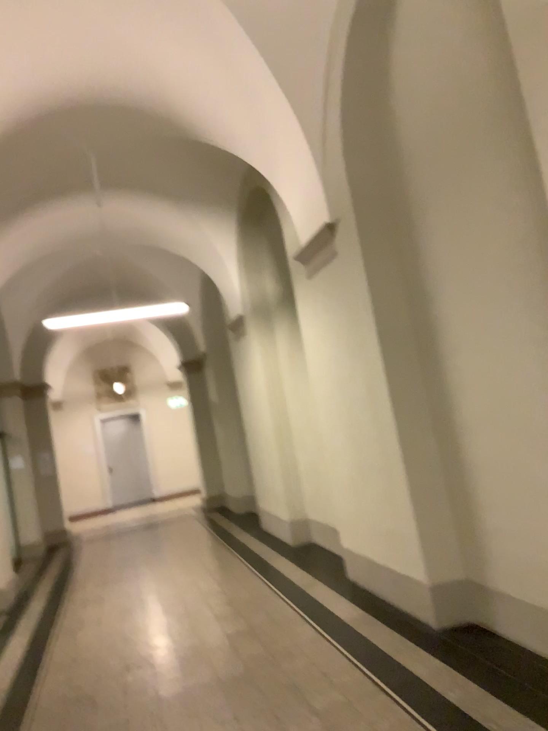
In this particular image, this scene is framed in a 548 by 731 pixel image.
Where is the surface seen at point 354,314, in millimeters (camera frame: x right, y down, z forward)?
(645, -345, 4859)

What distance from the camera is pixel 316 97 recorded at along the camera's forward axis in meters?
4.59

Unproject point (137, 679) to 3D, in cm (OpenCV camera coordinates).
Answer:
(-96, 227, 432)

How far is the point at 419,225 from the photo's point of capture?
13.8 ft

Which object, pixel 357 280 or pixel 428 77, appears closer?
pixel 428 77

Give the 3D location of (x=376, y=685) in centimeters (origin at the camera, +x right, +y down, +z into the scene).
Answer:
(61, 191, 357)

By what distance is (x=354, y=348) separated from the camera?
4977 mm

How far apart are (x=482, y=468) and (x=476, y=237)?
1.44 m

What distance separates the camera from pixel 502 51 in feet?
10.4

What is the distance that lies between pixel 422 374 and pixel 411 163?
1461 mm

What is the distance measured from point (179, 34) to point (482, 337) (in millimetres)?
3083

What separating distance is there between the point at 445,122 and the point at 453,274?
0.91 metres

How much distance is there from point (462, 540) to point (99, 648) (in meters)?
3.01

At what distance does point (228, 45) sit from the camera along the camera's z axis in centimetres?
457

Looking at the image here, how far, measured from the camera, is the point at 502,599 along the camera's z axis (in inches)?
152

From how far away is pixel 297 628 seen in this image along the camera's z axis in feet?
15.8

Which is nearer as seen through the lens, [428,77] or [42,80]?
[428,77]

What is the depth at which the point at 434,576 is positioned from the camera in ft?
13.7

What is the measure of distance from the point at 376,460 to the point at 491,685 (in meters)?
1.83

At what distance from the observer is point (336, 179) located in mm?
4758
